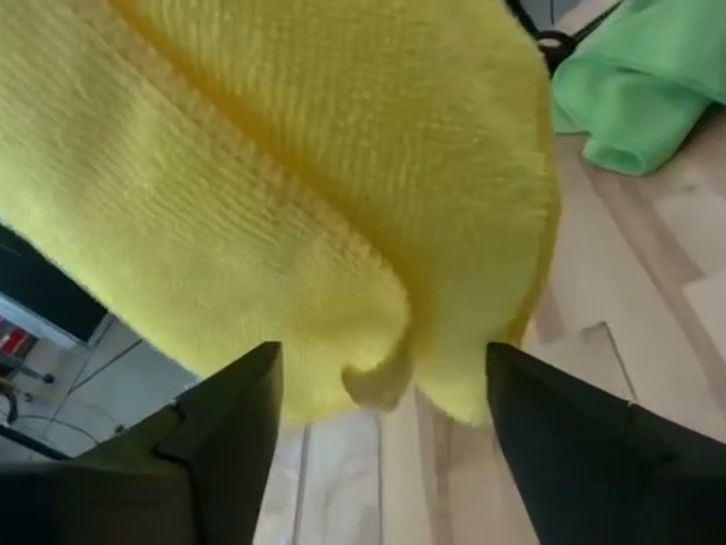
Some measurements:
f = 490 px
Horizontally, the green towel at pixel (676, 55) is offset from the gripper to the right.
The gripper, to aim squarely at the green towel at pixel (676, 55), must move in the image up.
